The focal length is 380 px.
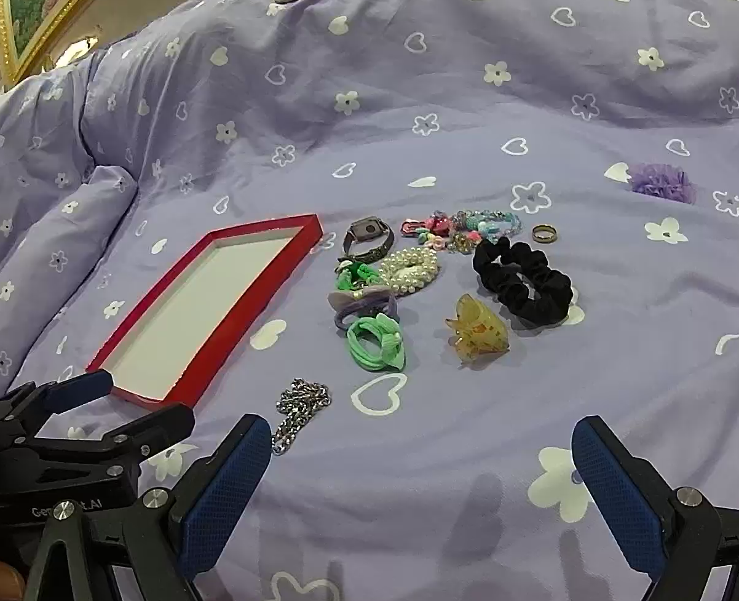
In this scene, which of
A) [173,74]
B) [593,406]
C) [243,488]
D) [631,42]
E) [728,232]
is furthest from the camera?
[173,74]

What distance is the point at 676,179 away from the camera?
0.276m

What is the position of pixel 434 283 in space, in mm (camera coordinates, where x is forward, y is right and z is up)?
(313, 54, 14)

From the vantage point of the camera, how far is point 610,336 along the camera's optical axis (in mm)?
211

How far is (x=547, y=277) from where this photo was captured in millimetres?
253

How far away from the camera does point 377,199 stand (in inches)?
17.95

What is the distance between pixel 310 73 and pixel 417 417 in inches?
23.14

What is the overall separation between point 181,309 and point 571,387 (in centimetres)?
43.8

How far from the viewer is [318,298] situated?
356mm

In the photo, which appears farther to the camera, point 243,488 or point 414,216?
point 414,216

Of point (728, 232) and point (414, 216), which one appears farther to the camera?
point (414, 216)

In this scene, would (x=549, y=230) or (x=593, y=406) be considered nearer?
(x=593, y=406)

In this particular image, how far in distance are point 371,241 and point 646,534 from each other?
0.375 metres

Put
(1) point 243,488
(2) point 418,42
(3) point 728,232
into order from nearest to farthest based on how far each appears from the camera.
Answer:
1. (1) point 243,488
2. (3) point 728,232
3. (2) point 418,42

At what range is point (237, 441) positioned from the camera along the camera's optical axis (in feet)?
0.314

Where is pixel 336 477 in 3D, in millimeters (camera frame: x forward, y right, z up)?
(179, -19, -90)

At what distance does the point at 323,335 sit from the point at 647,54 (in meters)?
0.580

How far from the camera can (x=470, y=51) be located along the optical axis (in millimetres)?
488

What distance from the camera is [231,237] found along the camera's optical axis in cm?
53.6

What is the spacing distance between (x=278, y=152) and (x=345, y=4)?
297 millimetres

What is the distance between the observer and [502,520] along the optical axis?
5.32 inches

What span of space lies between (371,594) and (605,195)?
38.2cm

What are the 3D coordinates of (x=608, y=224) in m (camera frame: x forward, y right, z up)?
(0.296, 0.219, 0.073)
